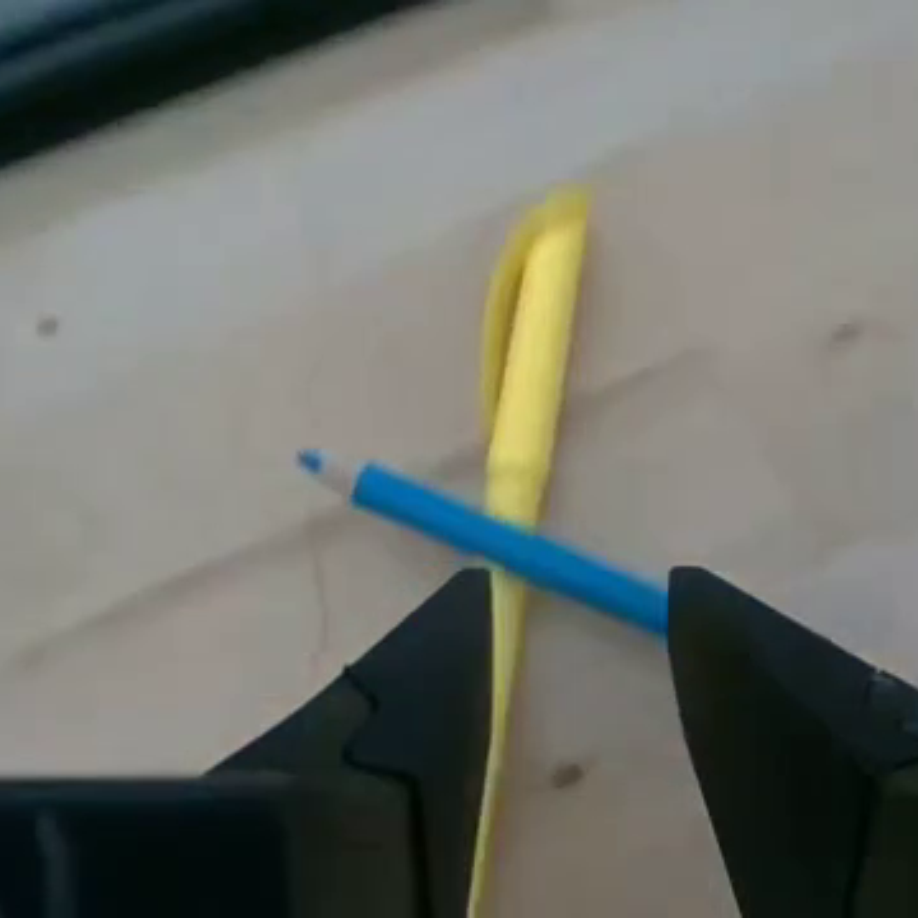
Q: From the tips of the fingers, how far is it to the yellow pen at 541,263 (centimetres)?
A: approximately 8.4 centimetres
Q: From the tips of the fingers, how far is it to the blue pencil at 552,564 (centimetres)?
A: approximately 2.9 centimetres
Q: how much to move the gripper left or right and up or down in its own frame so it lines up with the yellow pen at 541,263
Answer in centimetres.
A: left 0.4 centimetres; up 3.7 centimetres
